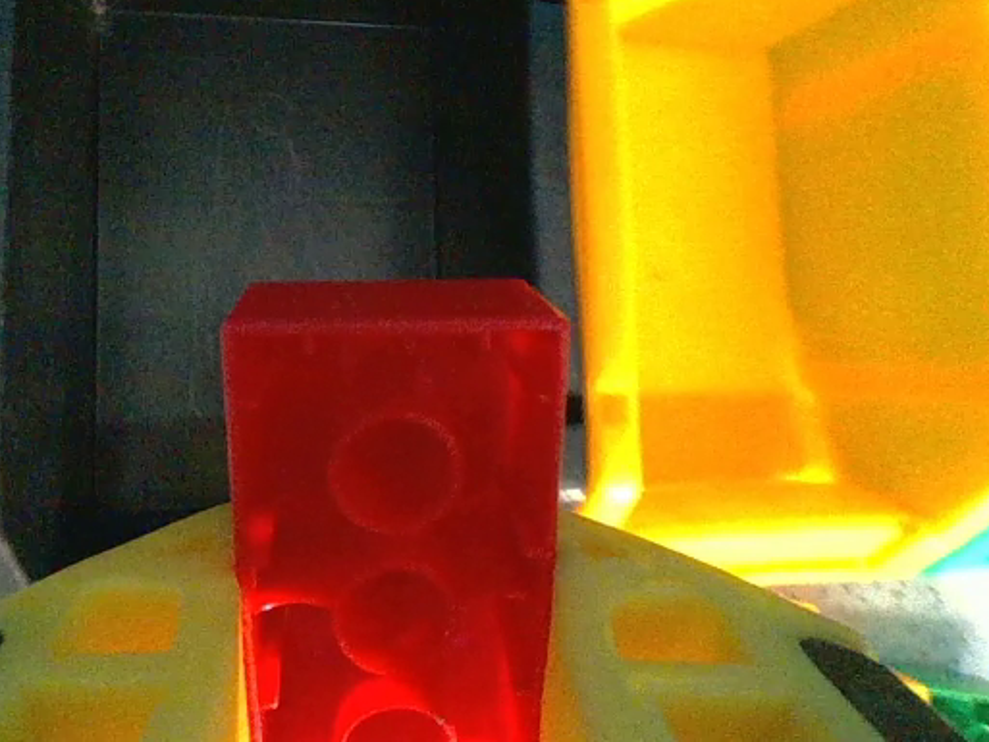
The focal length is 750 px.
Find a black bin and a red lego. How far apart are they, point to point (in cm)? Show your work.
Black bin: pixel (263, 49), depth ~ 22.3 cm
Red lego: pixel (396, 409), depth ~ 7.4 cm
Offset across the image ~ 8.9 cm
Depth offset = 22.3 - 7.4 = 14.9 cm
Distance = sqrt(offset across the image**2 + depth offset**2) = sqrt(8.9**2 + 14.9**2) = 17.4 cm
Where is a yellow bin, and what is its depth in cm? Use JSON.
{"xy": [785, 120], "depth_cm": 24.9}
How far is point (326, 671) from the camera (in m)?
0.080
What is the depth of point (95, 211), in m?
0.207
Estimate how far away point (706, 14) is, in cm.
22.5
